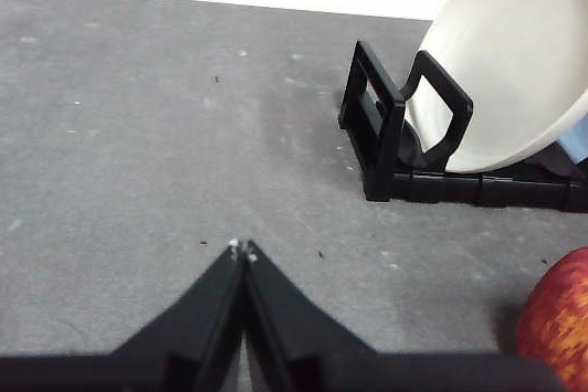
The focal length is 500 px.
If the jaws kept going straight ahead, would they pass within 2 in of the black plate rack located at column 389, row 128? No
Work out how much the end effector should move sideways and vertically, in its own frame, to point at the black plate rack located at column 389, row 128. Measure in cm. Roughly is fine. The gripper should go 10 cm to the right and 3 cm down.
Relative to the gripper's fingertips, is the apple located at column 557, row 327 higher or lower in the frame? The apple located at column 557, row 327 is lower in the frame.
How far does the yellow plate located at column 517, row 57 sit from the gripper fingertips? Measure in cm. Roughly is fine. I'd put it at 34 cm.
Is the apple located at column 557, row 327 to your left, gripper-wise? No
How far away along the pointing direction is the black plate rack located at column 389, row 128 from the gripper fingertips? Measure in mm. 211 mm ahead.
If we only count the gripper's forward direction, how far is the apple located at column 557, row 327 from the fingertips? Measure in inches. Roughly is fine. Approximately 2 in.
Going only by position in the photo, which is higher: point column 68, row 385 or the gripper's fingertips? In the photo, the gripper's fingertips appear higher than point column 68, row 385.
